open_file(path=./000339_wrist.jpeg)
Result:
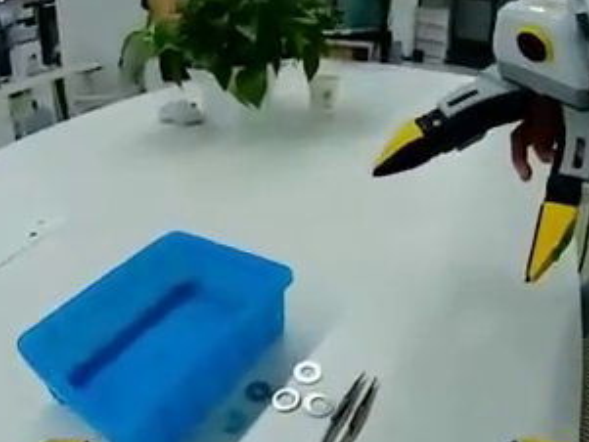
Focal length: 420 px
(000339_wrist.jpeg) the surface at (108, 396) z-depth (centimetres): 24.3
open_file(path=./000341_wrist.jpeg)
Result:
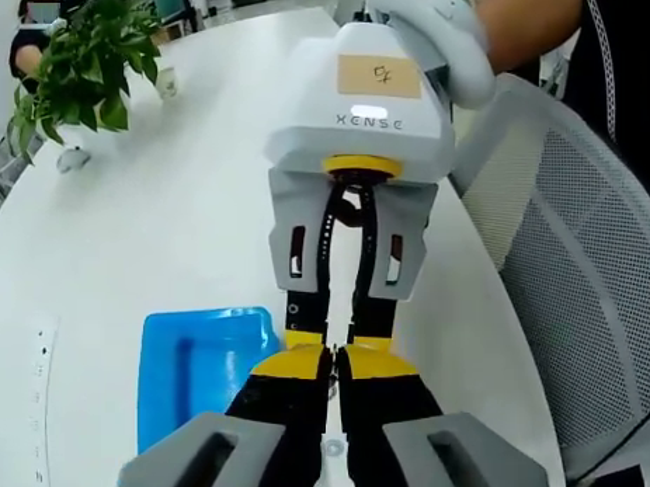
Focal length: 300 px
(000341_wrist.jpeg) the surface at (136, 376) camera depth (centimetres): 24.5
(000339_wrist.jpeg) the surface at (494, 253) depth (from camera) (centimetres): 39.6
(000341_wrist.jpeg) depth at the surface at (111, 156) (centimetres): 50.8
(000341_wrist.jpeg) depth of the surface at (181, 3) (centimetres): 110.8
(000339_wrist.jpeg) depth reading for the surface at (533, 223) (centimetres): 45.2
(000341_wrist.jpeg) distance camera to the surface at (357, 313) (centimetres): 15.2
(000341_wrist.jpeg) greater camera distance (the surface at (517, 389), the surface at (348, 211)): surface at (517, 389)
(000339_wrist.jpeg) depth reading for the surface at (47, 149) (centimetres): 78.7
